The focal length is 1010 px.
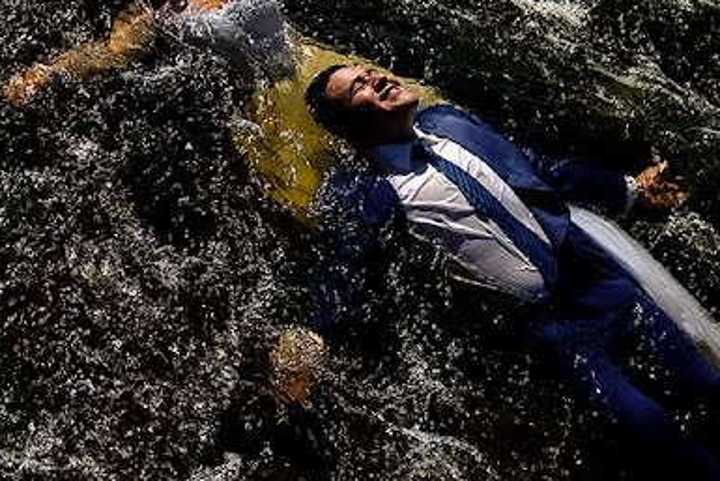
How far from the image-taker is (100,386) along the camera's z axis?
4.38 m

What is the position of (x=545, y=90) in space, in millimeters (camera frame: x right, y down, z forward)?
(1103, -916, 6428)

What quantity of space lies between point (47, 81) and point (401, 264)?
2.10m

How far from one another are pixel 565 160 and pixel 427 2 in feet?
4.90

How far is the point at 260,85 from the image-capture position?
18.5 feet

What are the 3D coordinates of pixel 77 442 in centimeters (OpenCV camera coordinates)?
(-120, 86, 418)

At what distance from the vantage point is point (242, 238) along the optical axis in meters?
5.13

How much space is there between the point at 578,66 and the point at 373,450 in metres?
3.15

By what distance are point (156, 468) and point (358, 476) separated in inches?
34.8

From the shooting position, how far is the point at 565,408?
4976 millimetres

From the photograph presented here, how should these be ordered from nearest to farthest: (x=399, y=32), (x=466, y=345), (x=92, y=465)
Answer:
(x=92, y=465) < (x=466, y=345) < (x=399, y=32)

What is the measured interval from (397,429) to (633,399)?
107 cm

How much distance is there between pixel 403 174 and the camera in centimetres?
507

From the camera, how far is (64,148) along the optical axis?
515 cm

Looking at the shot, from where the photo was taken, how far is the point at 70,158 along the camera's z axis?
16.8ft

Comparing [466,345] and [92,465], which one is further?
[466,345]

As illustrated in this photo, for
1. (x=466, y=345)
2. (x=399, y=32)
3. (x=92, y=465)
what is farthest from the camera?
(x=399, y=32)

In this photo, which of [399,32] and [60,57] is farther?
[399,32]

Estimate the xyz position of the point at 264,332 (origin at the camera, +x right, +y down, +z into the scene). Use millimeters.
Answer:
(-459, 438, 4817)

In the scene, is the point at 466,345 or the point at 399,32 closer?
the point at 466,345

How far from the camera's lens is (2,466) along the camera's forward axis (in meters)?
4.01

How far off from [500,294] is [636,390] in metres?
0.73

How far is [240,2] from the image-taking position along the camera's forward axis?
561 centimetres
